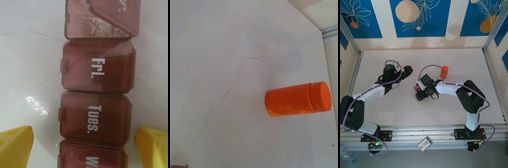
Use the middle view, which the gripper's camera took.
From where the picture was taken, the point at <327, 6> is about 64.2 cm away.
The bottle at <297, 99> is at a depth of 34.8 cm.
Of the point at <245, 68> and the point at <196, 58>, nearest the camera position is the point at <196, 58>.
In camera coordinates, the point at <206, 48> has a depth of 29.2 cm.
Straight-line distance, the bottle at <297, 99> to the point at <196, 58>: 18.2 cm.
